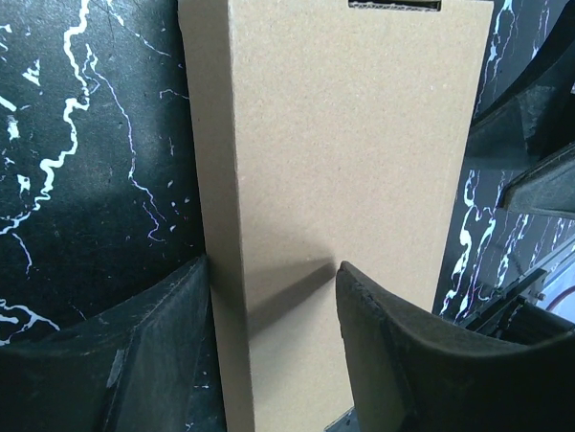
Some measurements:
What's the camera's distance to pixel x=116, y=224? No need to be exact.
That's 12 centimeters.

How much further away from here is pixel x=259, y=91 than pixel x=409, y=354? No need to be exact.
4 centimeters.

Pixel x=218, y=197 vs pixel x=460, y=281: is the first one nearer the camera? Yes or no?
yes

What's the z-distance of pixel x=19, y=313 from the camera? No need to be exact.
Around 11 centimeters.

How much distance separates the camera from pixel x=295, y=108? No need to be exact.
It's roughly 11 centimeters from the lens.

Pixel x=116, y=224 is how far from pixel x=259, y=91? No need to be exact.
roughly 6 centimeters

